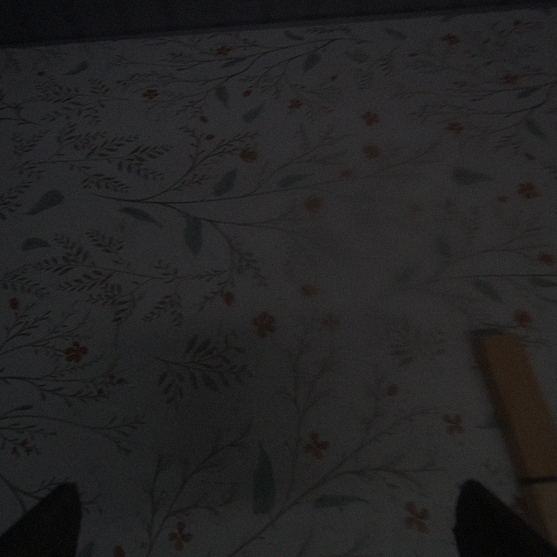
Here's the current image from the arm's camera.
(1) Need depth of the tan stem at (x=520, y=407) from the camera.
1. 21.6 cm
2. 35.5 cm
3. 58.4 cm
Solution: 1
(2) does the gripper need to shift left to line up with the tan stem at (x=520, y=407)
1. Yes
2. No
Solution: 2
